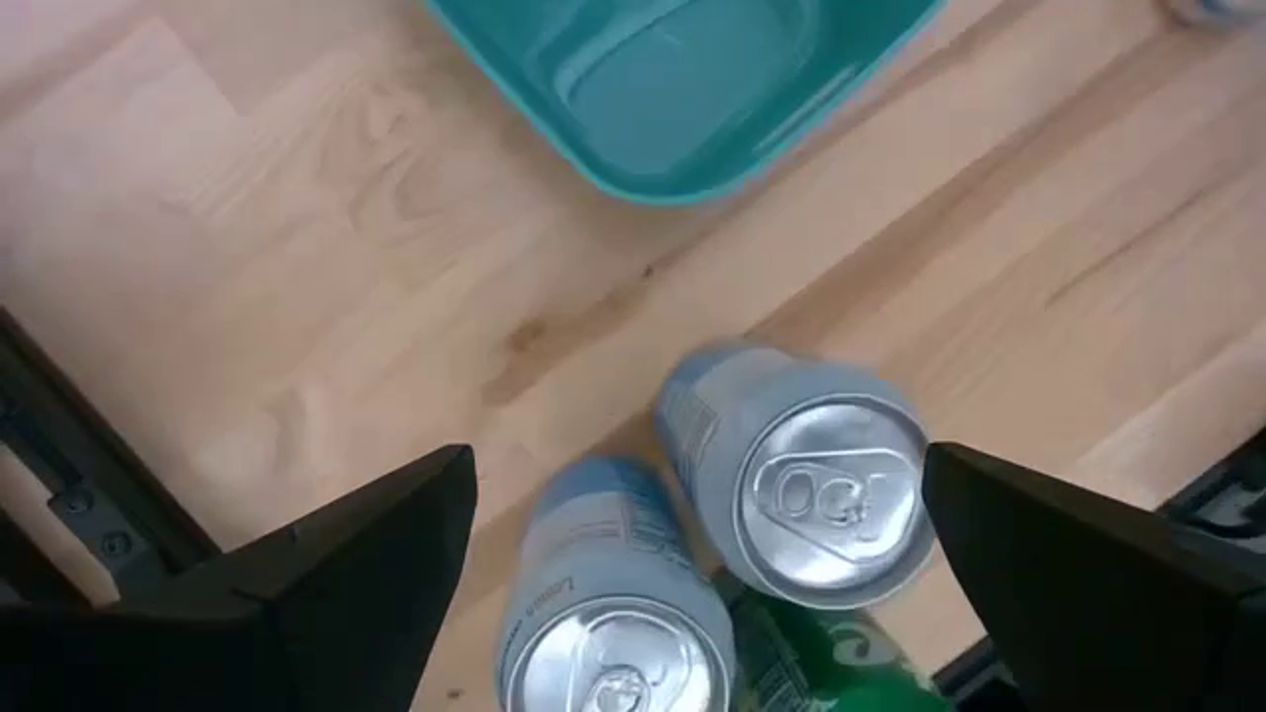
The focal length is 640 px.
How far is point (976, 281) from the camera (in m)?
0.286
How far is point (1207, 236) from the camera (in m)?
0.293
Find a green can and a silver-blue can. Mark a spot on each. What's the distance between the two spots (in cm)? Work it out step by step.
Green can: pixel (823, 663), depth ≈ 19.7 cm
Silver-blue can: pixel (794, 436), depth ≈ 16.2 cm
Gap across the image ≈ 7.6 cm
Depth gap = 19.7 - 16.2 = 3.5 cm
Straight-line distance = √(gap across the image² + depth gap²) = √(7.6² + 3.5²) = 8.4 cm
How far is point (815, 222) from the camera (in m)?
0.276
